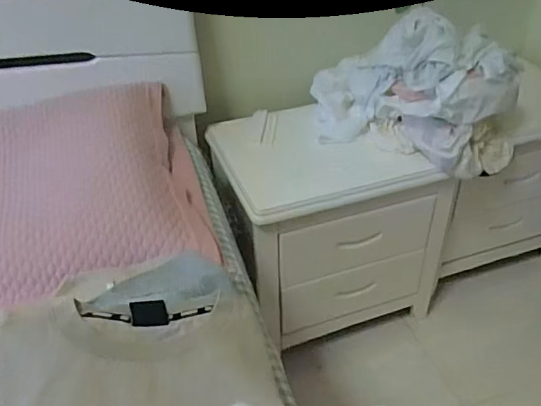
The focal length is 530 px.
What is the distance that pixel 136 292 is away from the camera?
2.143 feet

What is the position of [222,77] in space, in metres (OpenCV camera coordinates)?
(-0.123, -0.323, 1.369)

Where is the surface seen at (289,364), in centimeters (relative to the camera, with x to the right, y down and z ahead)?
(4.9, 40.6, 133.1)

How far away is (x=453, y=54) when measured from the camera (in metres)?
1.046

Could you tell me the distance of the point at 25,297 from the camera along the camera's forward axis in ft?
2.578

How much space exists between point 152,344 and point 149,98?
2.138ft

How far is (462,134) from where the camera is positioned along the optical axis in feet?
3.503

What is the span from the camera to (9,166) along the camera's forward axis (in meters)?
0.915

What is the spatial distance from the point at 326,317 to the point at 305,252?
9.36 inches

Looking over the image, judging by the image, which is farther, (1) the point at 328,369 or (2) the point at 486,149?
(1) the point at 328,369

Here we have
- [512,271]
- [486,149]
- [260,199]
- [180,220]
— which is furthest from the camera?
[512,271]

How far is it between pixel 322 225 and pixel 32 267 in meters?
0.548

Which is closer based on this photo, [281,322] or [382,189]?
[382,189]

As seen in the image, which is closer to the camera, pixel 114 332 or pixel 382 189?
pixel 114 332

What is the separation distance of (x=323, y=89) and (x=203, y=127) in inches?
12.31

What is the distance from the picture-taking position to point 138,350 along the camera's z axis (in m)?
0.557

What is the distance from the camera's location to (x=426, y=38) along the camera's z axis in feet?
3.531

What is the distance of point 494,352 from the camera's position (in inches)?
59.66

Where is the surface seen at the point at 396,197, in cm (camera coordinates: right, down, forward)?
(26.4, -1.1, 110.2)

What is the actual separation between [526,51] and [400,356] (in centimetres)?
97.8

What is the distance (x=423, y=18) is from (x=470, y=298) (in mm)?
825

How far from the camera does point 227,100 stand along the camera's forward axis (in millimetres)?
1378

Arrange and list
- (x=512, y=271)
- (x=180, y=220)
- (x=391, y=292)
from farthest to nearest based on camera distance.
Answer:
(x=512, y=271), (x=391, y=292), (x=180, y=220)
